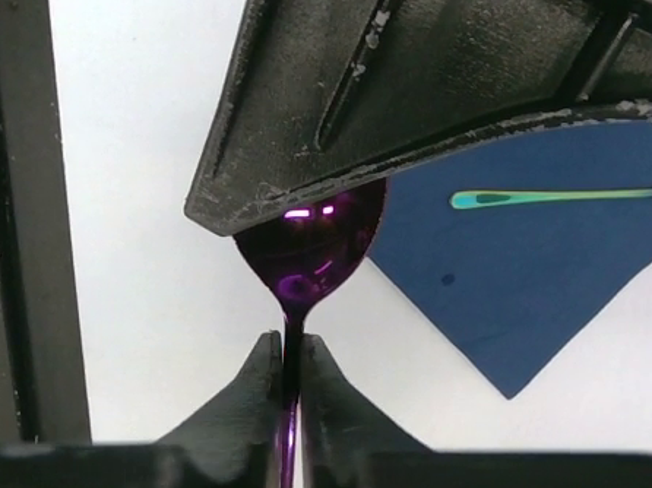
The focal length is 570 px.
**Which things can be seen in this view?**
There is a purple spoon, a dark blue napkin or cloth, a thin teal and yellow-green handle, a black ribbed part, a dark bar on the left and gripper fingers.

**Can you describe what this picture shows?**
A gripper holds a shiny dark purple spoon by its handle over a white surface, with a black ribbed part covering the top of the view and a dark blue napkin or cloth carrying a thin teal and yellow-green utensil handle on the right.

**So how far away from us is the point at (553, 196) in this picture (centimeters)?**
39.7 centimetres.

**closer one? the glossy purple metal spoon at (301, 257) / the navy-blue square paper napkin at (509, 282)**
The glossy purple metal spoon.

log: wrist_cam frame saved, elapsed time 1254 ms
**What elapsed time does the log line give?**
The log line gives an elapsed time of 1254 ms.

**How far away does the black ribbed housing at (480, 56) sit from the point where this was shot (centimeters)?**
10.9 centimetres.

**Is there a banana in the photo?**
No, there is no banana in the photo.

